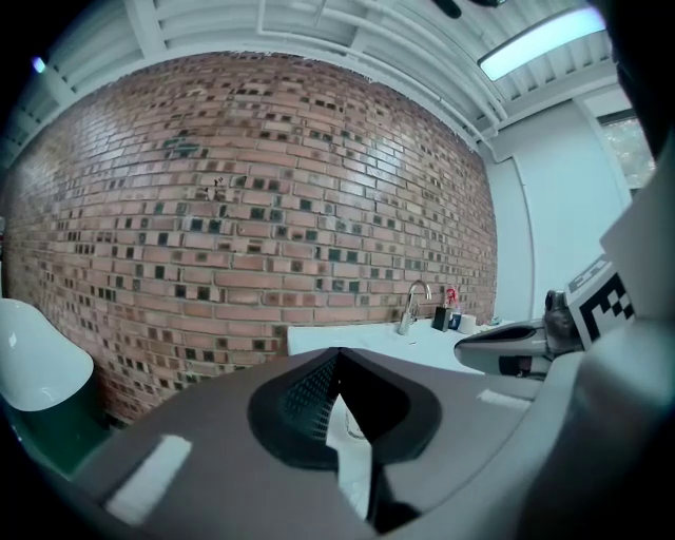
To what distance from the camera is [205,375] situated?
17.76 inches

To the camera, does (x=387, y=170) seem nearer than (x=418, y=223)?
Yes

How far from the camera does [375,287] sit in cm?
69.6

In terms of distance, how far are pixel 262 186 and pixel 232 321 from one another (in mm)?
515

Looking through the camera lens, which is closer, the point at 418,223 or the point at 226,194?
the point at 226,194

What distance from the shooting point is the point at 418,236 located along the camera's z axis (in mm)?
786

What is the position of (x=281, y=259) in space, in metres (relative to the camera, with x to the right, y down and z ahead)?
(-0.204, -0.034, 0.561)

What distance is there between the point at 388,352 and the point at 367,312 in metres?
0.198

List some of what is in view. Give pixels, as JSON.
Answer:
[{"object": "cup", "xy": [353, 422]}]

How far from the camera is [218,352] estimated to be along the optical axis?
47.9 cm

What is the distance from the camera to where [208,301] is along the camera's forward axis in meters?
0.473

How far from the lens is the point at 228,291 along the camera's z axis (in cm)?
49.9

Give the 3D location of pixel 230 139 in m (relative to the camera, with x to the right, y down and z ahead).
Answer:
(-0.444, -0.542, 0.477)

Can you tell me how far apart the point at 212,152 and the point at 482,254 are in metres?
1.884

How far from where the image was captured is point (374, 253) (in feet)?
2.276

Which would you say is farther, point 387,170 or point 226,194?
point 387,170

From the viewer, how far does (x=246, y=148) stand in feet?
1.652

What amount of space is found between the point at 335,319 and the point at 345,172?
2.100 ft
